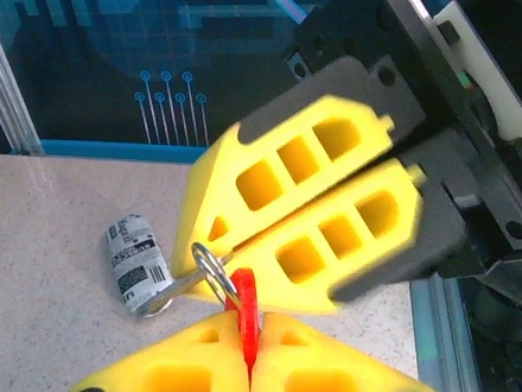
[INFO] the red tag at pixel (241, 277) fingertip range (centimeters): 1.8
